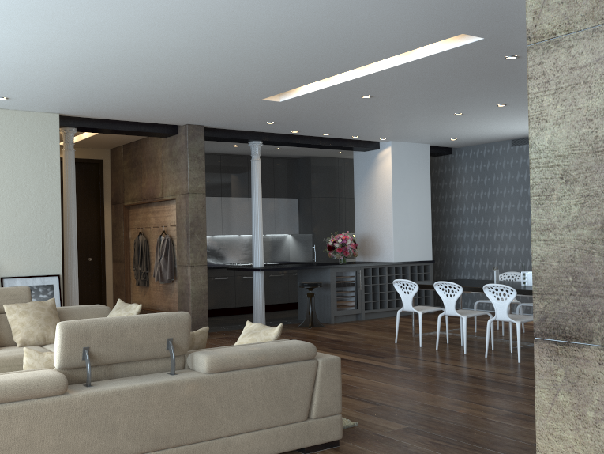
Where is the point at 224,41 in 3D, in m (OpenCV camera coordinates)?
(-0.64, -1.52, 5.76)

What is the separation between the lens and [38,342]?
6.65 m

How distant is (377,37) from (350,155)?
26.7 feet

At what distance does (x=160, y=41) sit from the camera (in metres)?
5.70

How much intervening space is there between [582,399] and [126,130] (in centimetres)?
813

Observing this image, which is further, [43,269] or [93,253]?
[93,253]

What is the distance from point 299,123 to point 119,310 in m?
4.16

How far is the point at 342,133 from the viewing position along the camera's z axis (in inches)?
432

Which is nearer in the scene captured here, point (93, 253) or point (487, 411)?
point (487, 411)

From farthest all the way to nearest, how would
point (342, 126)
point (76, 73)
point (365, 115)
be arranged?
point (342, 126) > point (365, 115) > point (76, 73)

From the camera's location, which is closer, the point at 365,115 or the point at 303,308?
the point at 365,115

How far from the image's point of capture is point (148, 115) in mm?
8999

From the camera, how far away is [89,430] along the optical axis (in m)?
3.58

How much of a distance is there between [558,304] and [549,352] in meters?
0.17

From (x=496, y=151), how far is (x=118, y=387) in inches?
397

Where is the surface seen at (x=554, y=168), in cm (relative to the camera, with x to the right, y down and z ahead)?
(84, -19, 237)

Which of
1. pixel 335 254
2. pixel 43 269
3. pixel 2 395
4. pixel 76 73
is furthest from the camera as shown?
pixel 335 254

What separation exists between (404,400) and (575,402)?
12.0ft

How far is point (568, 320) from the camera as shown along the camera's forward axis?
2.33 meters

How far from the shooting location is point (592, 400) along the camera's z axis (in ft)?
7.42

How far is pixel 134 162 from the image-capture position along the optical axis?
36.8ft

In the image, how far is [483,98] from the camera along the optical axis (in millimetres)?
8508

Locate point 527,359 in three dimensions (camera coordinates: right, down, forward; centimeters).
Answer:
(245, 144, 771)
